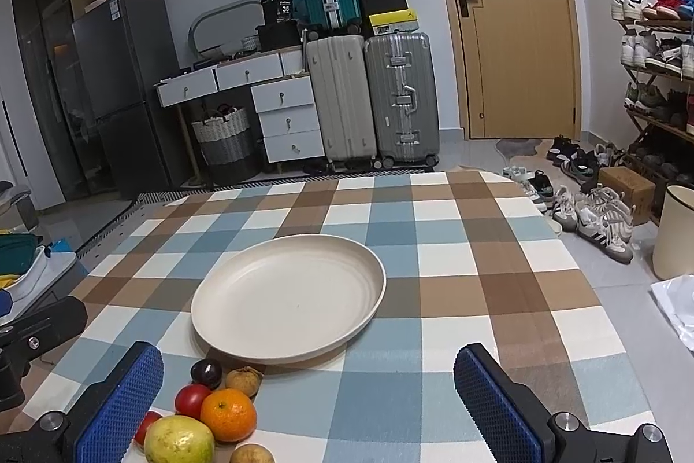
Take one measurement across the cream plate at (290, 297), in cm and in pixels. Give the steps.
Physical size ~ 21.5 cm
Edges: (193, 323), (385, 275)
Size in pixels = sqrt((385 - 193)**2 + (323 - 275)**2) = 198 px
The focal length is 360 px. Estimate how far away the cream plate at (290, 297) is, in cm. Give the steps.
Depth = focal length * physical size / size in pixels = 360 * 21.5 / 198 = 39.1 cm
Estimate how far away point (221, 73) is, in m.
2.144
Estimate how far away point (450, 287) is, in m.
0.378
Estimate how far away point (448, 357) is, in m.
0.297
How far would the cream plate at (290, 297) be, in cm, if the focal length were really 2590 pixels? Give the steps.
Depth = focal length * physical size / size in pixels = 2590 * 21.5 / 198 = 281.2 cm
